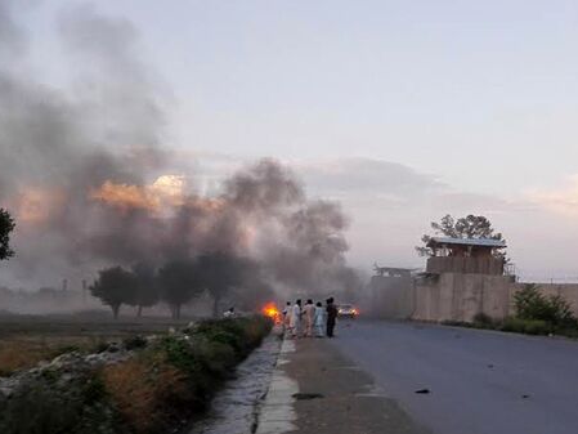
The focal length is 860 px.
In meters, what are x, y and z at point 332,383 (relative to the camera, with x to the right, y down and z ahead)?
(0.85, 3.24, 16.84)

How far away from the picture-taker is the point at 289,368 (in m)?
21.2

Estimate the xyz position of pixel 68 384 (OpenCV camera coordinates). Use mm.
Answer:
(-2455, 1867, 9642)

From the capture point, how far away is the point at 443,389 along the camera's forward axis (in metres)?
15.5

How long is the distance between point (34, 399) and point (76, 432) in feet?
1.55

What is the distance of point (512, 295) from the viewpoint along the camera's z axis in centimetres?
6182

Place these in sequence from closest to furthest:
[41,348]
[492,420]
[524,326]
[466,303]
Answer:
1. [492,420]
2. [41,348]
3. [524,326]
4. [466,303]

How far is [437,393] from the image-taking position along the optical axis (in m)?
14.9

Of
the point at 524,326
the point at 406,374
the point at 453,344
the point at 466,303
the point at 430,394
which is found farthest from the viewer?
the point at 466,303

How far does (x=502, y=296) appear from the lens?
212ft

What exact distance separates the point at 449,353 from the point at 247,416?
48.2ft

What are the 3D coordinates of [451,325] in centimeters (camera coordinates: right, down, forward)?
(1182, 788, 6289)

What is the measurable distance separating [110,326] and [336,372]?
47.1 meters

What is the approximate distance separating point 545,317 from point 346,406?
39.6m

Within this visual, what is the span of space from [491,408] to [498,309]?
5362 centimetres

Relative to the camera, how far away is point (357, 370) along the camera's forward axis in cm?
1985

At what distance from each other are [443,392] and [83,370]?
6569 millimetres

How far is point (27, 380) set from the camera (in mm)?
8979

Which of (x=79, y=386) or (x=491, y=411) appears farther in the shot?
(x=491, y=411)

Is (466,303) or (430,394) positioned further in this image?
(466,303)

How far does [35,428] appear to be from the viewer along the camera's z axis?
7149mm

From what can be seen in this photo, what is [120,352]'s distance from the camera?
1914 cm
